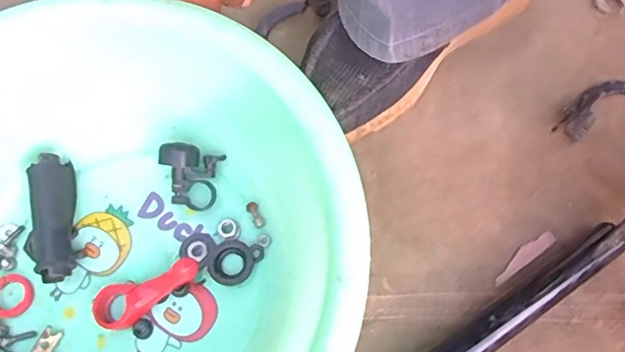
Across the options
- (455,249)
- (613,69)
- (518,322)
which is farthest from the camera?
(613,69)

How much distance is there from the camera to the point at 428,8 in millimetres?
419

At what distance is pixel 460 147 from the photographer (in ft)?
1.592

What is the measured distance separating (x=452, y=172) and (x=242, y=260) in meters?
0.192

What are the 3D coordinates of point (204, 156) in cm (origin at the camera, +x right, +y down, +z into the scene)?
(-9.1, -1.6, 47.1)

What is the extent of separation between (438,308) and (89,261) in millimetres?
282

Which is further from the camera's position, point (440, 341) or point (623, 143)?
point (623, 143)

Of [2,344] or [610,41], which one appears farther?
[610,41]

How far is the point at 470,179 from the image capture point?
47.5 cm

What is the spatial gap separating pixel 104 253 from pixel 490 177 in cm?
32.9

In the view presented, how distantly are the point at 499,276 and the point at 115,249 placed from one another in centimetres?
31.1

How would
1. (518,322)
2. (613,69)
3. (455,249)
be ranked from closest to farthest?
(518,322)
(455,249)
(613,69)

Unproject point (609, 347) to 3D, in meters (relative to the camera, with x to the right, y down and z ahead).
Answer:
(0.227, 0.131, 0.425)

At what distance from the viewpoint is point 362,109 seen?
18.24 inches

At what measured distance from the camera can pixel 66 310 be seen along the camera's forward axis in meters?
0.442

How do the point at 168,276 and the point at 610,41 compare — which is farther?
the point at 610,41

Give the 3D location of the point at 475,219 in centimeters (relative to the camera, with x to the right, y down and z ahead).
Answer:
(13.5, 3.6, 46.3)

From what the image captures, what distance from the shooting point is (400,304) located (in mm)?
435

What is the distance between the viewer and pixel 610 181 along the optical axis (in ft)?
1.532

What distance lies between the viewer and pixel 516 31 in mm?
514

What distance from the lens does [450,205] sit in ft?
1.534

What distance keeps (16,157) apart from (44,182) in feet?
0.106

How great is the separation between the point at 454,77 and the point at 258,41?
21.1 cm
